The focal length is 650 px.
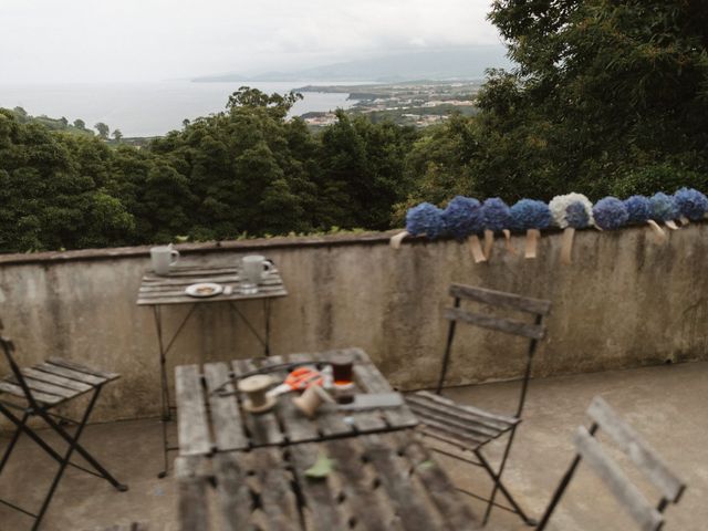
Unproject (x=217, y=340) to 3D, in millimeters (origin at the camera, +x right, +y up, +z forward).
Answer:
(-849, -464, 4031)

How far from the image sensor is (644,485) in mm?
3314

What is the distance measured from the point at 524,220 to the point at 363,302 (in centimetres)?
118

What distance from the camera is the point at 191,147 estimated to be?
33250mm

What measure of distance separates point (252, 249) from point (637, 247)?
2635 mm

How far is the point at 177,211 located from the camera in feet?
103

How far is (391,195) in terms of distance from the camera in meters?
36.7

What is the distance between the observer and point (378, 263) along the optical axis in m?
4.15

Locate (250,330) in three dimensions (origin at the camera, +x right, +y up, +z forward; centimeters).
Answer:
(-64, -40, 404)

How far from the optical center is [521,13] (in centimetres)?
1465

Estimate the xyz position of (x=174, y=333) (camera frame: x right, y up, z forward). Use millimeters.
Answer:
(-1096, -415, 3953)

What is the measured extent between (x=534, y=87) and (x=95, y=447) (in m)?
12.7

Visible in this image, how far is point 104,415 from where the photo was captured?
399cm

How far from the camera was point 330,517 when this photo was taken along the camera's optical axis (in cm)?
175

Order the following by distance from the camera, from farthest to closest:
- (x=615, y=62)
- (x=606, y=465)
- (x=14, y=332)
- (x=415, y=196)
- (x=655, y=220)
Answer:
1. (x=415, y=196)
2. (x=615, y=62)
3. (x=655, y=220)
4. (x=14, y=332)
5. (x=606, y=465)

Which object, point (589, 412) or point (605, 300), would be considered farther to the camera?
point (605, 300)

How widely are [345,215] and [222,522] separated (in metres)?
33.2

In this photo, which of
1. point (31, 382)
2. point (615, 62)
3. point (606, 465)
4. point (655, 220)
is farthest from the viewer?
point (615, 62)

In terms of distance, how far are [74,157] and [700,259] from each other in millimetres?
28332

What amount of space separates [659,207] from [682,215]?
0.66 feet

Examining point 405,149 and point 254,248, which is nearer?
point 254,248

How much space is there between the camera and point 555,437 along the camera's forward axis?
3.80 m
